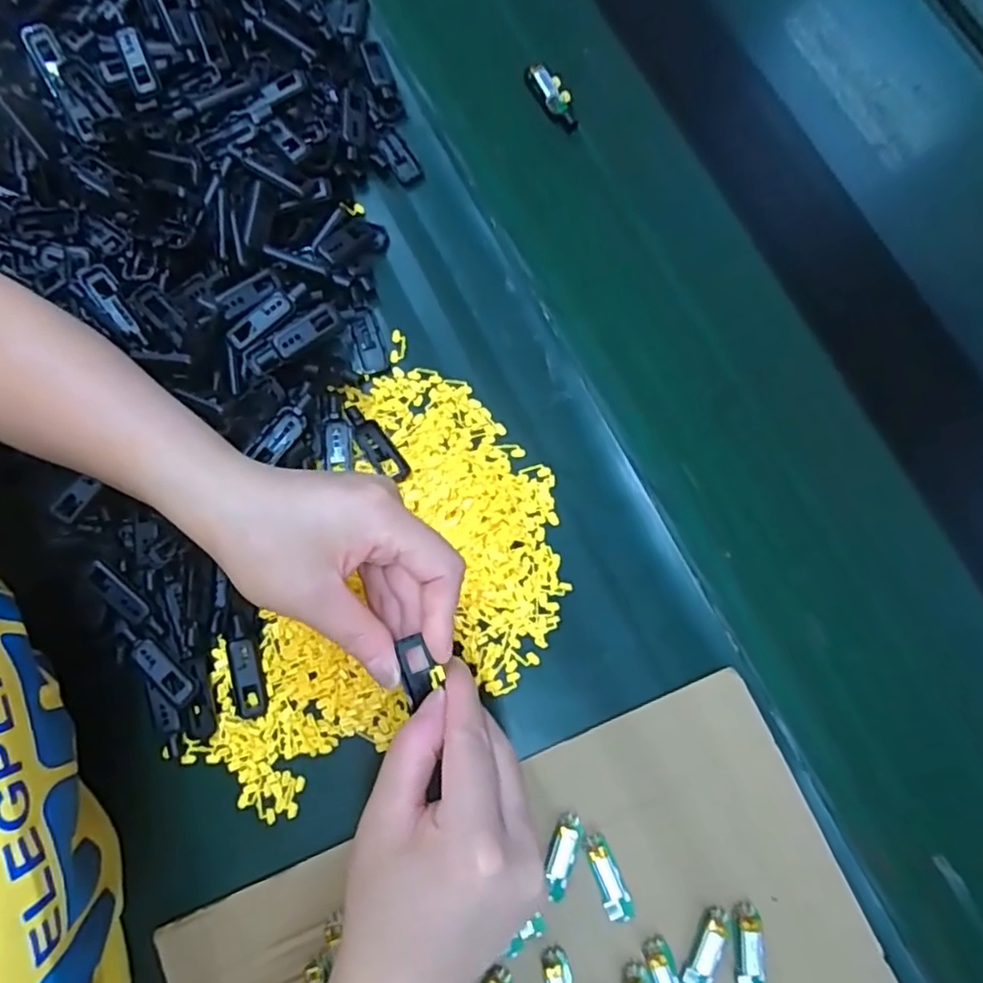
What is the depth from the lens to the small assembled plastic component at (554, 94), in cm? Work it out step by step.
Opposite edges: (531, 65), (576, 129)
Physical span across the line of sight ~ 5.6 cm
Span in the image = sqrt((576 - 531)**2 + (129 - 65)**2) = 78 px
Focal length ~ 640 px
Depth = focal length * physical span / span in the image = 640 * 5.6 / 78 = 45.9 cm
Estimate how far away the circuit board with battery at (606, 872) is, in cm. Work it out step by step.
Opposite edges: (594, 833), (624, 922)
Physical span across the line of sight ~ 5.0 cm
Span in the image = sqrt((624 - 594)**2 + (922 - 833)**2) = 94 px
Depth = focal length * physical span / span in the image = 640 * 5.0 / 94 = 34.0 cm
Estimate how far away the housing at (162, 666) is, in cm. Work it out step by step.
Opposite edges: (120, 624), (191, 698)
Physical span across the line of sight ~ 5.8 cm
Span in the image = sqrt((191 - 120)**2 + (698 - 624)**2) = 103 px
Depth = focal length * physical span / span in the image = 640 * 5.8 / 103 = 36.0 cm
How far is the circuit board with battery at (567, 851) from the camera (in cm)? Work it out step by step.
Opposite edges: (578, 817), (549, 897)
Physical span across the line of sight ~ 4.5 cm
Span in the image = sqrt((578 - 549)**2 + (897 - 817)**2) = 85 px
Depth = focal length * physical span / span in the image = 640 * 4.5 / 85 = 33.9 cm
